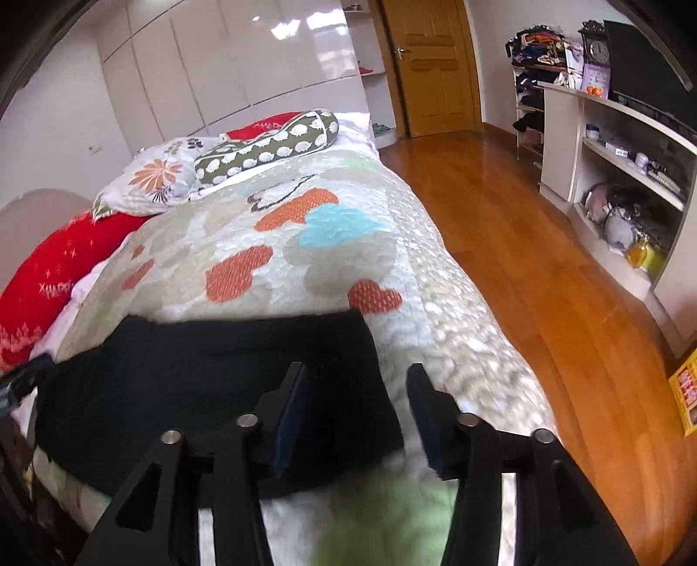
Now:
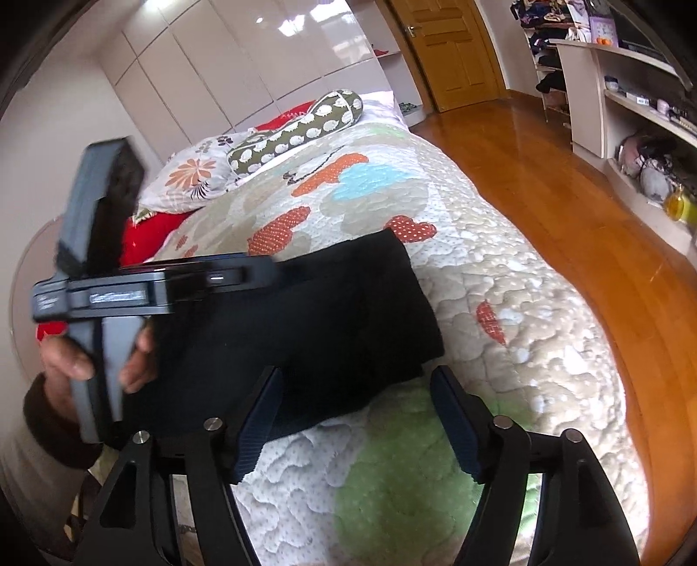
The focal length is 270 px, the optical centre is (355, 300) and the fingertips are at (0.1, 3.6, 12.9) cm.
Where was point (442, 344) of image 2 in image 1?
[401, 436]
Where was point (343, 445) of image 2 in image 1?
[310, 520]
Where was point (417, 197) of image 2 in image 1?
[385, 256]
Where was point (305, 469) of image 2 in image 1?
[275, 536]
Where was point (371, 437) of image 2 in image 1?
[335, 516]
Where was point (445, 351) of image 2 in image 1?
[404, 442]
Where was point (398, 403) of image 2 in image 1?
[358, 489]
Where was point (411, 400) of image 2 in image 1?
[372, 484]
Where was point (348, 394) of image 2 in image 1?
[313, 467]
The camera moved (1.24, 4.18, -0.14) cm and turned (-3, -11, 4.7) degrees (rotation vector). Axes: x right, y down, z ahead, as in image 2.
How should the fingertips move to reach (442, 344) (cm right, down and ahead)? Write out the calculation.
Match in image 1: (401, 436)
Lens distortion: too large to triangulate
Depth ≈ 13.1 cm
Right of the camera ≈ 4.4 cm
Down from the camera ≈ 2.2 cm
Offset = (right, down, depth) - fingertips = (4.4, 2.2, 13.1) - (0.1, 3.6, 12.9) = (4.3, -1.4, 0.2) cm
If I closed now, would that point be between the fingertips? maybe
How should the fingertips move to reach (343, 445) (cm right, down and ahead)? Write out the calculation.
Match in image 1: (310, 520)
Lens distortion: too large to triangulate
Depth ≈ 11.3 cm
Right of the camera ≈ -0.6 cm
Down from the camera ≈ 6.8 cm
Offset = (right, down, depth) - fingertips = (-0.6, 6.8, 11.3) - (0.1, 3.6, 12.9) = (-0.7, 3.2, -1.6) cm
If I closed now, would that point be between the fingertips? no
